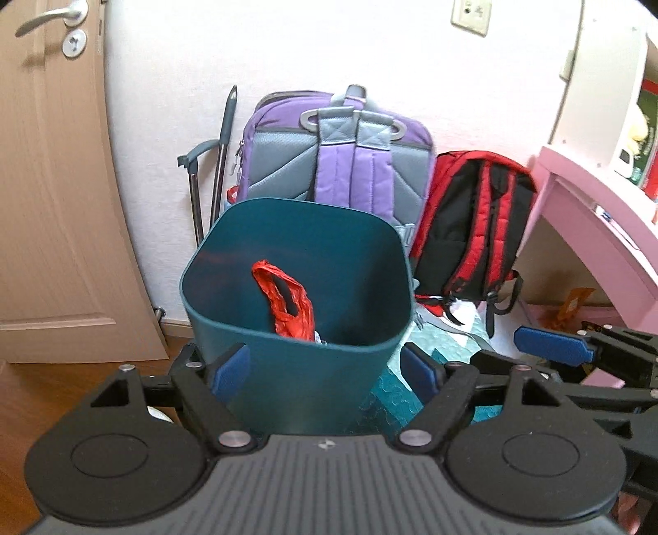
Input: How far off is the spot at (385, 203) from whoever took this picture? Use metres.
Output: about 0.445 m
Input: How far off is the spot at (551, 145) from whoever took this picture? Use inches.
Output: about 20.9 in
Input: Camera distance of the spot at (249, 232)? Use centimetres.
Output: about 41.2 cm
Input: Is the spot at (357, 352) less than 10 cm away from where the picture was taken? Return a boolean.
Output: false
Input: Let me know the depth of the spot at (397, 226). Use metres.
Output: about 0.513 m
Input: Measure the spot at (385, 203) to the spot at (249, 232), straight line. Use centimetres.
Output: about 20.3 cm
